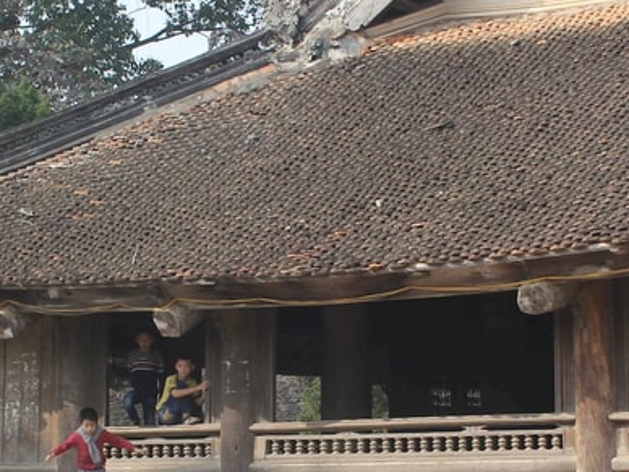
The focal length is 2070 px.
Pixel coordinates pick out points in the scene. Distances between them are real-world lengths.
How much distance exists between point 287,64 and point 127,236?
380 cm

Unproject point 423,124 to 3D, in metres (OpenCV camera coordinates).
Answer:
(1.02, -1.05, 19.30)

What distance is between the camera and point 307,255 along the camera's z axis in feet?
56.4

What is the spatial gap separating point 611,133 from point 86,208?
5176mm

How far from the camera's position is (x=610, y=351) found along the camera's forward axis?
56.7 feet

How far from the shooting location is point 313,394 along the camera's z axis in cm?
4916

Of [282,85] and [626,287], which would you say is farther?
[282,85]

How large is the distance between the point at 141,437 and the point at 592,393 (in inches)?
184

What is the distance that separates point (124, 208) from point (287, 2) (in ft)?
11.4

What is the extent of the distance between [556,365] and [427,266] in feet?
5.93

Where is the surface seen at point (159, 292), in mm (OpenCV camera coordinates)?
(-1365, 499, 18247)

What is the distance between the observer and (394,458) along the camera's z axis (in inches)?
720

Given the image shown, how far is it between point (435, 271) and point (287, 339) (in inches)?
242

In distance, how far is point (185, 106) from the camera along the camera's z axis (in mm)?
21711

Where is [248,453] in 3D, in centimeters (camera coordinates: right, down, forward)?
(-60, 199, 1904)

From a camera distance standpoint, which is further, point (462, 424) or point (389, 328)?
point (389, 328)

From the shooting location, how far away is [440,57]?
68.4 ft

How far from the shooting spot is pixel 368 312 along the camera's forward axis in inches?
861

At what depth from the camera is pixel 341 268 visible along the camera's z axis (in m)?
16.7

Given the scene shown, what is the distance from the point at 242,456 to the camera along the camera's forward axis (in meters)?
19.0

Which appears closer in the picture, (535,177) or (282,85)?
(535,177)
